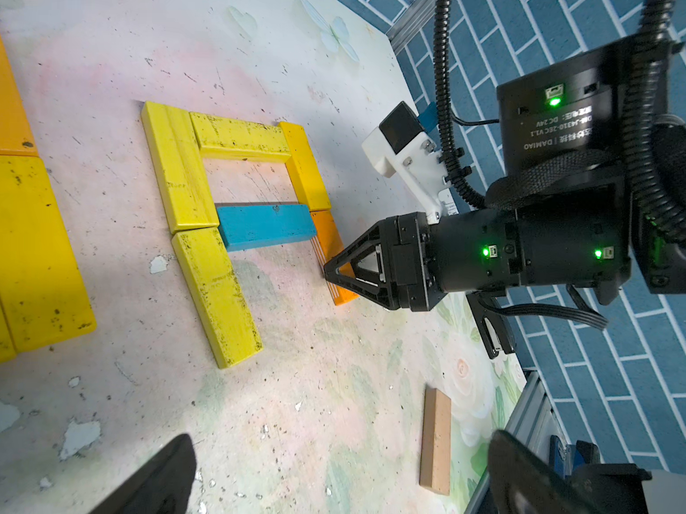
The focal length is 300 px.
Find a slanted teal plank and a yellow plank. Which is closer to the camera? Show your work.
Slanted teal plank: at (254, 226), depth ≈ 23.8 cm
Yellow plank: at (9, 189), depth ≈ 14.7 cm
Compare the depths: 14.7 < 23.8
Answer: yellow plank
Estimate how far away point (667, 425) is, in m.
0.491
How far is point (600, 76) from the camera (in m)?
0.136
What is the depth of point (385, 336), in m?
0.323
